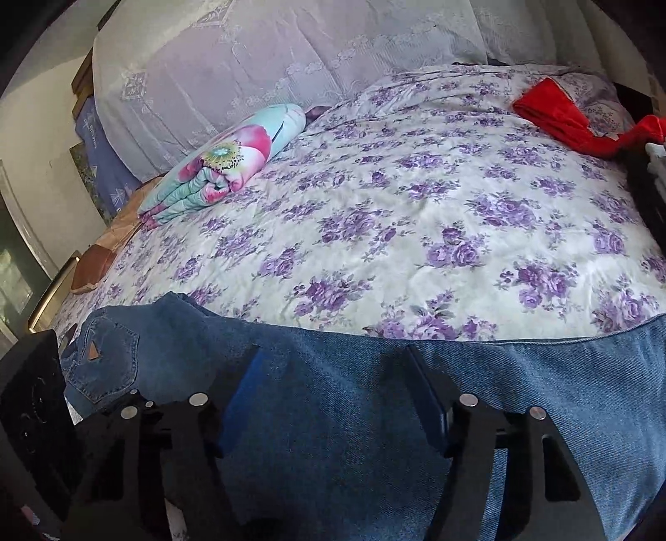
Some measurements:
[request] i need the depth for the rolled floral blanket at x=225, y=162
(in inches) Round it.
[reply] around 17 inches
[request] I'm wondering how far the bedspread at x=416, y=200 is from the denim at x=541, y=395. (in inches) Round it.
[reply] around 9 inches
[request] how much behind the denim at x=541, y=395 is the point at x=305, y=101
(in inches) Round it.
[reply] around 23 inches
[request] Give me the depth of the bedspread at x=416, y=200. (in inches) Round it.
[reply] around 10 inches
